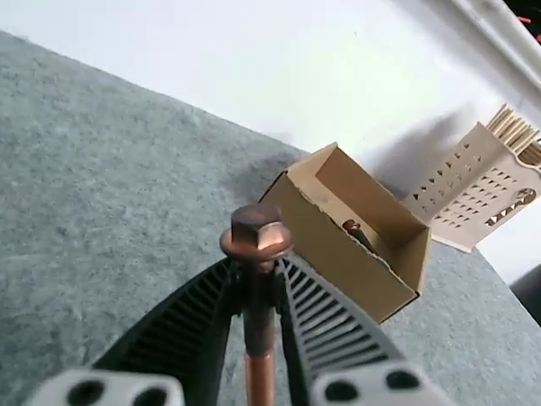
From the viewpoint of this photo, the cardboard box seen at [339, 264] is 0.327 meters away.
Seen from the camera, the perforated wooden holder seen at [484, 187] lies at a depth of 0.500 meters.
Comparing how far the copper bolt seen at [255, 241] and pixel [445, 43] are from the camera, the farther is pixel [445, 43].
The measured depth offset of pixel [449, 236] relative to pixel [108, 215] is 0.310 meters.
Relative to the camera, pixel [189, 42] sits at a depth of 0.378 meters.
